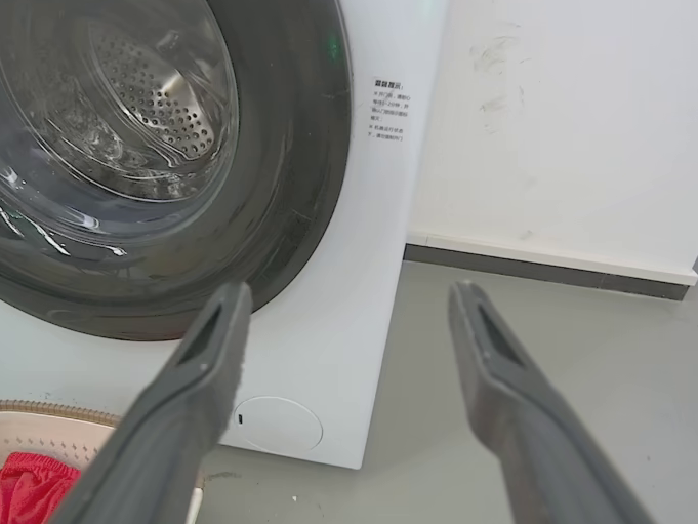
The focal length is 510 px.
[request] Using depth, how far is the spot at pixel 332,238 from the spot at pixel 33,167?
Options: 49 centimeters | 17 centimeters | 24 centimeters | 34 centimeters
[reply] 34 centimeters
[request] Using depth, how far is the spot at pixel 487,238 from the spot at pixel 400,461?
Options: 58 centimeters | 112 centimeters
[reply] 58 centimeters
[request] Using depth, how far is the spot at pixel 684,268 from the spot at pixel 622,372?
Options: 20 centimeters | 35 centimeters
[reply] 35 centimeters
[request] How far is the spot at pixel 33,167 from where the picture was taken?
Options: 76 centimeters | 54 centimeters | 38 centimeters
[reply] 54 centimeters
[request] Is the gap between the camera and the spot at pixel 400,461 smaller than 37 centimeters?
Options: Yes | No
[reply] No
